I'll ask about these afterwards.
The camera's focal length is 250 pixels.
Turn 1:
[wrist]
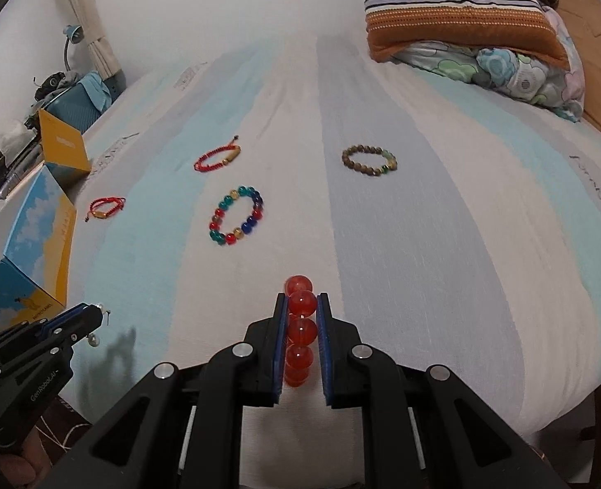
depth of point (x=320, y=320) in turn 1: 3.9 in
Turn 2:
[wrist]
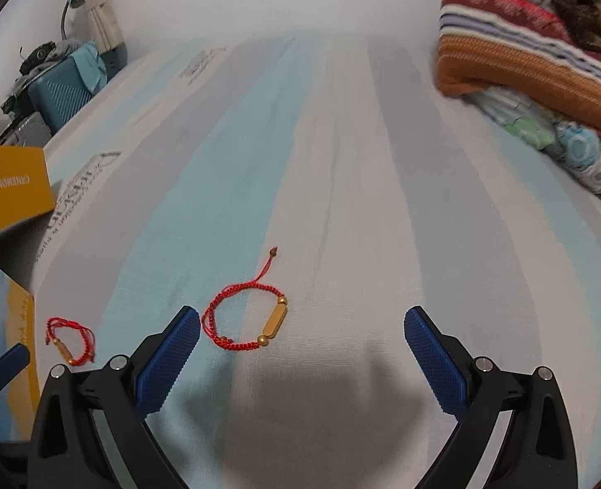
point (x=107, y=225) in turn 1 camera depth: 11.2 in
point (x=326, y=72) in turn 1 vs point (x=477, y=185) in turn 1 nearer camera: point (x=477, y=185) in turn 1
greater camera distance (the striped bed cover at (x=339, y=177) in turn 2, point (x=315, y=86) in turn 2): point (x=315, y=86) in turn 2
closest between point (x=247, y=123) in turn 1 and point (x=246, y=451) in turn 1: point (x=246, y=451) in turn 1
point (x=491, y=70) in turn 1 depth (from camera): 16.9 in
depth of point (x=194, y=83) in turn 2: 21.1 in
